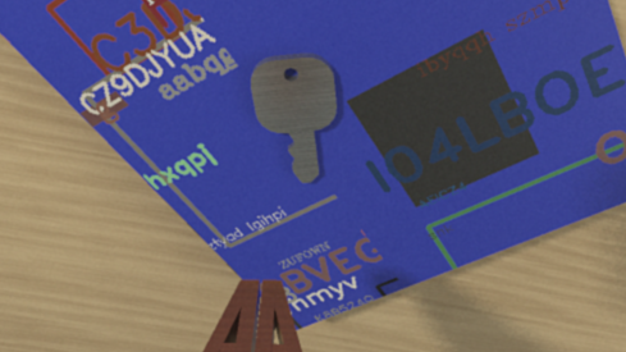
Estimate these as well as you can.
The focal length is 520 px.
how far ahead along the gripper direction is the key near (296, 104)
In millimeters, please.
44 mm
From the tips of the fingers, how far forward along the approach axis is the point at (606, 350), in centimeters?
7.1 cm
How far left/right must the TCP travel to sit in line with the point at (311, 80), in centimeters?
right: 1.2 cm
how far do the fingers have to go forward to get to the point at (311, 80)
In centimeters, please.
4.4 cm
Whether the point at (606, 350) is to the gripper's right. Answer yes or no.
yes
